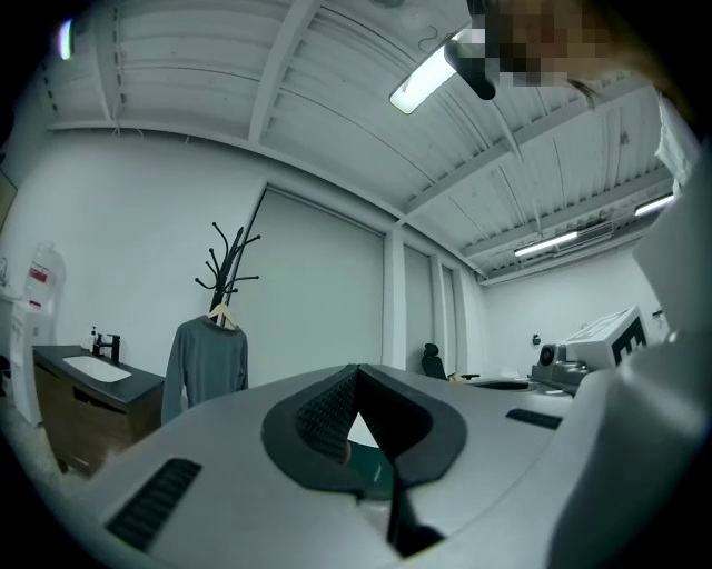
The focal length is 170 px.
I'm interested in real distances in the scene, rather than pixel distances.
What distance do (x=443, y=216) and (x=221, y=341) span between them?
288.0cm

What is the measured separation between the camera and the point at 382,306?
6.637ft

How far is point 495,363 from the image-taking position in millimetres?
3031

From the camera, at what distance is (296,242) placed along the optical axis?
1.612 metres

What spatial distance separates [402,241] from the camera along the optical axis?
2313mm

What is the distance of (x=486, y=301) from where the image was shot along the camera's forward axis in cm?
366.9

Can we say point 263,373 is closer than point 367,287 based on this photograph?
Yes

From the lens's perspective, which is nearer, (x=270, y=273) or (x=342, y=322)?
(x=270, y=273)

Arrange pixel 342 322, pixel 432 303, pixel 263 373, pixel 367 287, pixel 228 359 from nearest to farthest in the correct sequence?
pixel 228 359
pixel 263 373
pixel 342 322
pixel 367 287
pixel 432 303

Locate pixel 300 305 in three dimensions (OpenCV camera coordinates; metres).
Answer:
(-0.515, 0.207, 1.495)

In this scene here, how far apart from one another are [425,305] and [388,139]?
2.221m

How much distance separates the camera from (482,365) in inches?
112.52

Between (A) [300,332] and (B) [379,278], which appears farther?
(B) [379,278]

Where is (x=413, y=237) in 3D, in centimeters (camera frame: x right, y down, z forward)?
(86.5, -69.9, 245.3)

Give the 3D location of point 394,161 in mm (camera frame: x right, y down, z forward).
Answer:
(410, -1328, 1582)

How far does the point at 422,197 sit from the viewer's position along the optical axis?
194.5 cm

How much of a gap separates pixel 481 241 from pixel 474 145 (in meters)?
2.008

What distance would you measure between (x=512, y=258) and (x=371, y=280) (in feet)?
11.703

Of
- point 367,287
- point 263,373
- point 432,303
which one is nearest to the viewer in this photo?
point 263,373

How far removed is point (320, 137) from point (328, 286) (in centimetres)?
153.0

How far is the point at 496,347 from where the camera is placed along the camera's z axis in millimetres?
3143

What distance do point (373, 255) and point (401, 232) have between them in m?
0.595

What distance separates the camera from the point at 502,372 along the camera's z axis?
9.317ft
